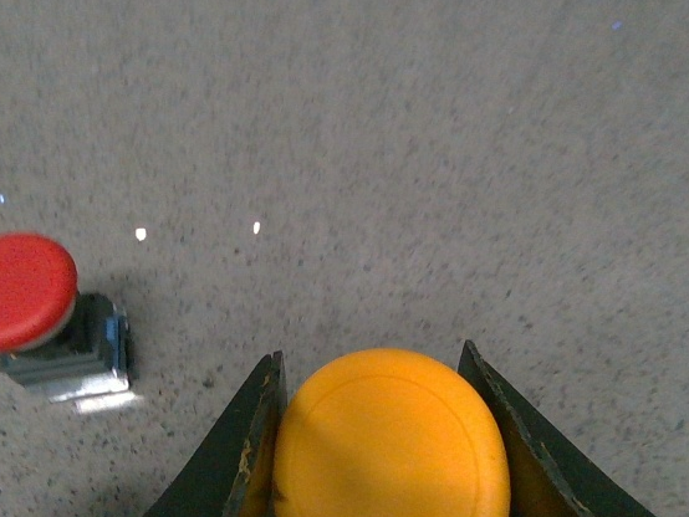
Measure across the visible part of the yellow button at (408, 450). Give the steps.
Real size ≈ 3.6 cm
Endpoints: (275, 450), (504, 450)
Size in the image = 504 − 275 = 229 px
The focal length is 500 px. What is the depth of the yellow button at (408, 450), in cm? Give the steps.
Distance = focal length × real size / size in the image = 500 × 3.6 / 229 = 7.9 cm
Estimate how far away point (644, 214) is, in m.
0.268
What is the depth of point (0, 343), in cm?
13.6
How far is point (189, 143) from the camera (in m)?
0.271
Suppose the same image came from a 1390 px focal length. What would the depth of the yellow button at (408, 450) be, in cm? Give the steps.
Distance = focal length × real size / size in the image = 1390 × 3.6 / 229 = 21.9 cm
